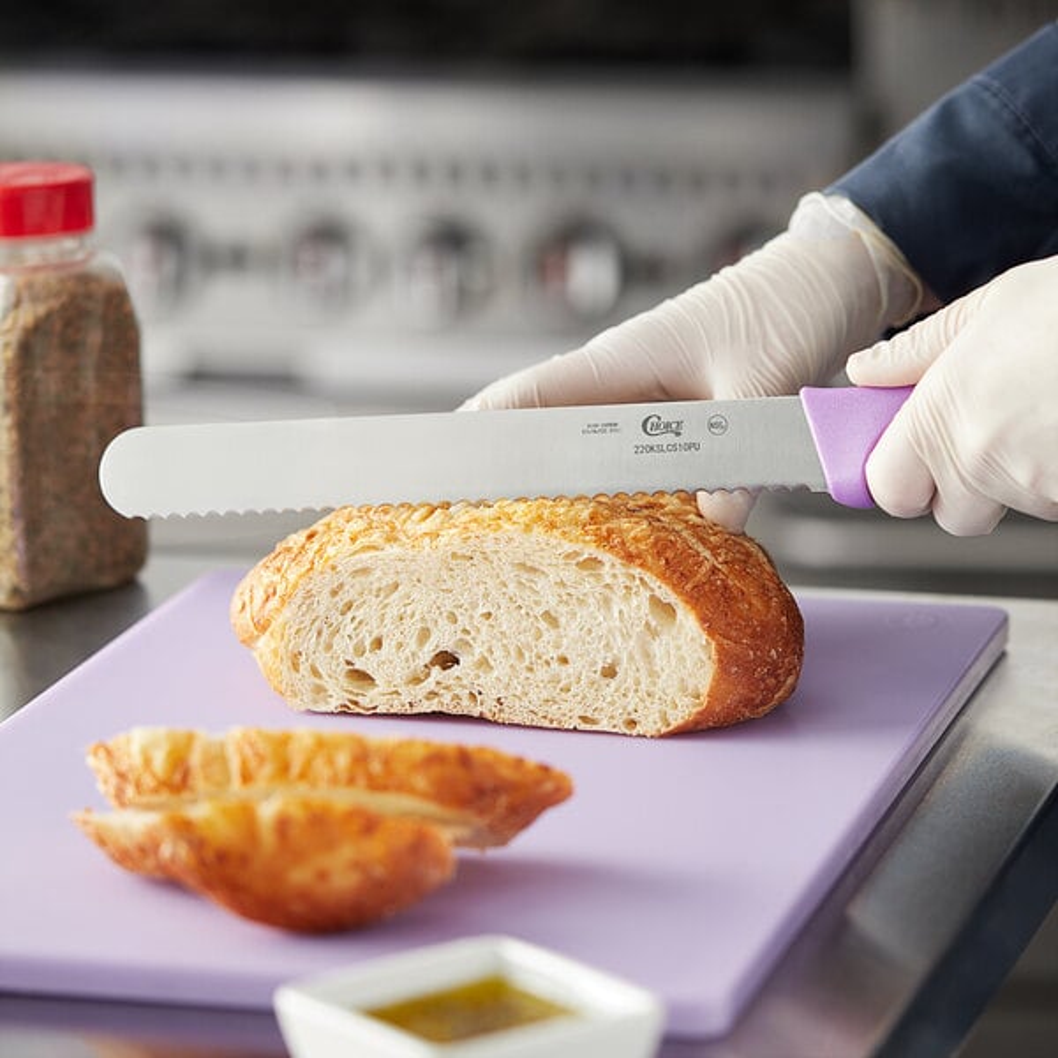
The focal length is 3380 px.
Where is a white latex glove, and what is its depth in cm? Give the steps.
Pixel: (741, 328)
Edges: (462, 406), (903, 261)
Span in the image = √((903 - 462)² + (406 - 261)²) = 464 px
Actual span ≈ 18.3 cm
Distance = focal length × actual span / span in the image = 3380 × 18.3 / 464 = 133.3 cm
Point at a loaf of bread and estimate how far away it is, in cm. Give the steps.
Pixel: (528, 616)
Edges: (231, 605), (803, 626)
Span in the image = √((803 - 231)² + (626 - 605)²) = 572 px
Actual span ≈ 20.2 cm
Distance = focal length × actual span / span in the image = 3380 × 20.2 / 572 = 119.4 cm
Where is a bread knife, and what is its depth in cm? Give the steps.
Pixel: (501, 457)
Edges: (99, 471), (889, 422)
Span in the image = √((889 - 99)² + (471 - 422)²) = 792 px
Actual span ≈ 27.6 cm
Distance = focal length × actual span / span in the image = 3380 × 27.6 / 792 = 117.8 cm
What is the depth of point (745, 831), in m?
1.082
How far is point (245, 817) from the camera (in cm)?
96.9
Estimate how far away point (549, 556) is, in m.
1.190
